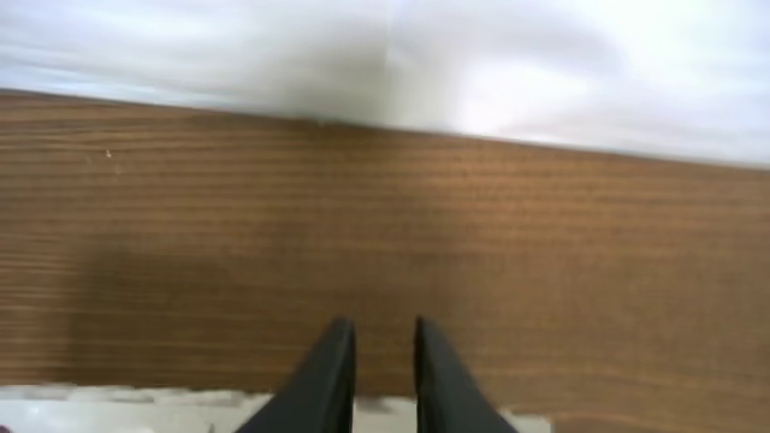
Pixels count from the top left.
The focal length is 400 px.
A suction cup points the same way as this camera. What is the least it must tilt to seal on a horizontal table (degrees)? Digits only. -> 24
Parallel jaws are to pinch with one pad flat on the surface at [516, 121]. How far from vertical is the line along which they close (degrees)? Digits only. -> 86
